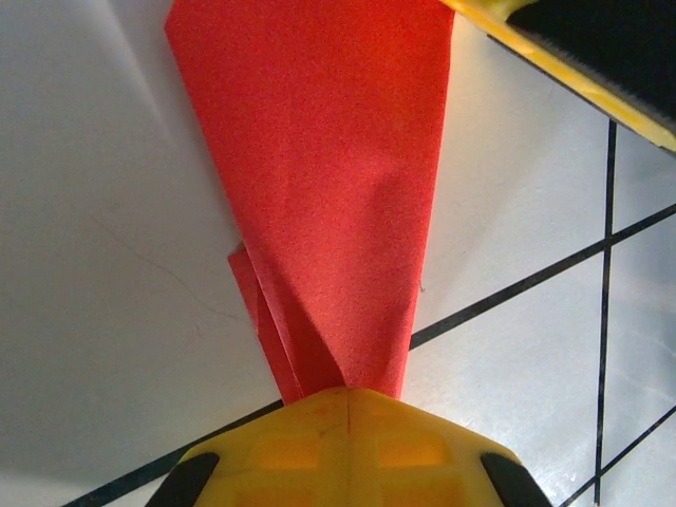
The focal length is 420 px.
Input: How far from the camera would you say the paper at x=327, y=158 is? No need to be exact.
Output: 8 cm
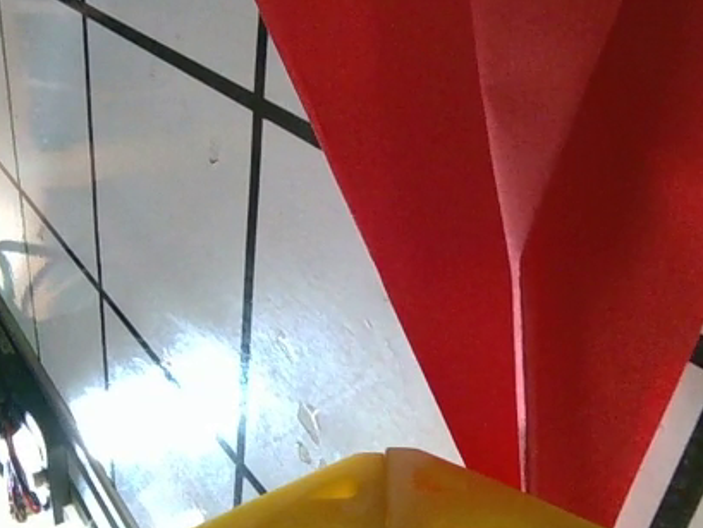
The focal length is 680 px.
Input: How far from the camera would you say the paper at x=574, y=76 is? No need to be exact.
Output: 8 cm
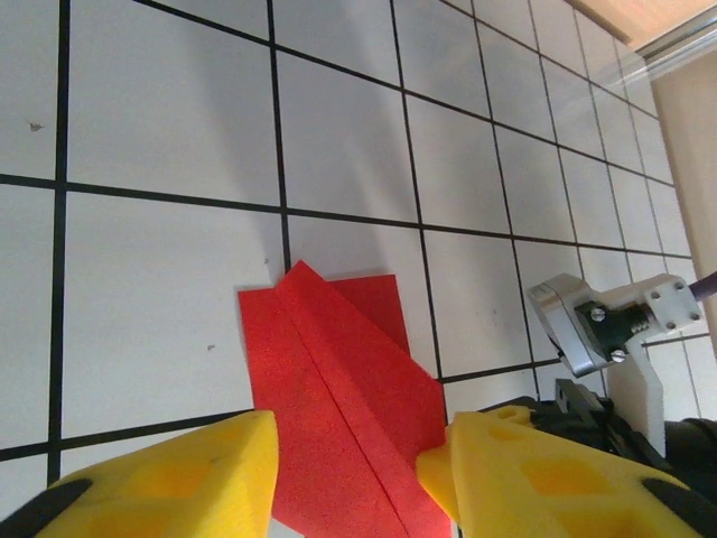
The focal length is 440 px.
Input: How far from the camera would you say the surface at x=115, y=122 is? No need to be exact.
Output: 19 cm
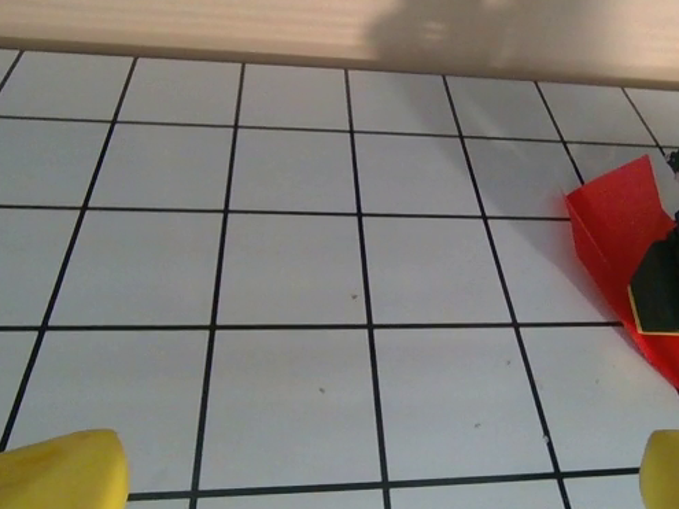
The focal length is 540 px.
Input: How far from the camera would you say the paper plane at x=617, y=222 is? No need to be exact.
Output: 40 cm
